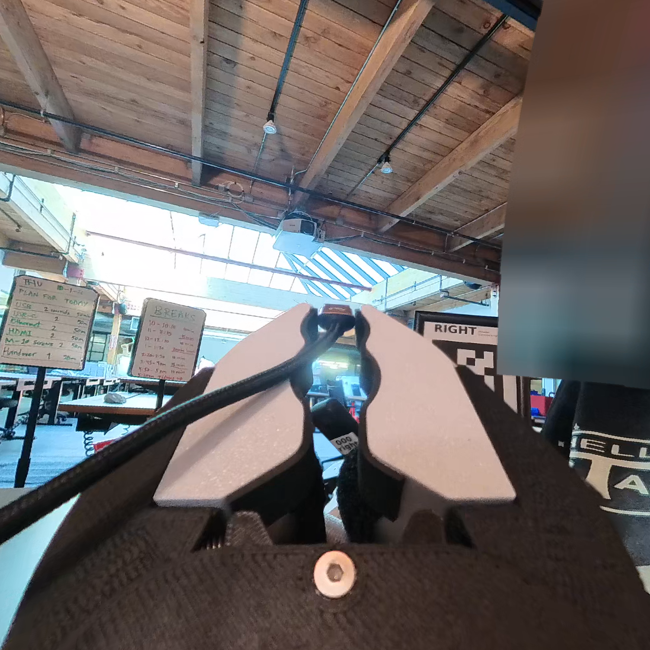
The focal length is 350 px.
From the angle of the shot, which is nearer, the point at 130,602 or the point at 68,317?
the point at 130,602

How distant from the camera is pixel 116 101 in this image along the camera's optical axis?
3510 millimetres

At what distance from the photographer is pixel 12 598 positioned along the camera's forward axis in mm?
304

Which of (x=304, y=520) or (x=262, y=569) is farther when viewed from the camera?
(x=304, y=520)

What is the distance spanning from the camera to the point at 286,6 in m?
2.460

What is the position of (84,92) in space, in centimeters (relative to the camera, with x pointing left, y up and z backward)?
(223.4, 216.7, -344.5)

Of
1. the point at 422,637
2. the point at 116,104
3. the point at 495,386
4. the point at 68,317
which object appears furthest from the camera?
the point at 116,104

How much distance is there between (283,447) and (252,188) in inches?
194.04

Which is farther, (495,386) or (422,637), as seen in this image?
(495,386)

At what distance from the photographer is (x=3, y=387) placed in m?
3.404

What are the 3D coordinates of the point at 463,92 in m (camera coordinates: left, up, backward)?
(-1.177, 1.935, -2.942)

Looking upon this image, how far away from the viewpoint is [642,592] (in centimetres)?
4.7

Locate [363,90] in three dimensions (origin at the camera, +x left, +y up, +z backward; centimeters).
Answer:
(-31.3, 179.5, -274.3)

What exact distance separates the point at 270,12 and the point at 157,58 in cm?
110.2

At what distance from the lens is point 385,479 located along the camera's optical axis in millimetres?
67

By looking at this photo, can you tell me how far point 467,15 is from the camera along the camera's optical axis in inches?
92.55

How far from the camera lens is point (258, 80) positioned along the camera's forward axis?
308.1 centimetres

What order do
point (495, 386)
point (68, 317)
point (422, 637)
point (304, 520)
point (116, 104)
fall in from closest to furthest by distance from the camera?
point (422, 637) → point (304, 520) → point (495, 386) → point (68, 317) → point (116, 104)

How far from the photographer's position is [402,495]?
0.066 meters

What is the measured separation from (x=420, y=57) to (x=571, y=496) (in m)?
3.411

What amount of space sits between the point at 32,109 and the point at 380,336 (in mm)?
4222

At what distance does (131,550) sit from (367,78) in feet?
10.853

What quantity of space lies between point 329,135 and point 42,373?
3.164 meters
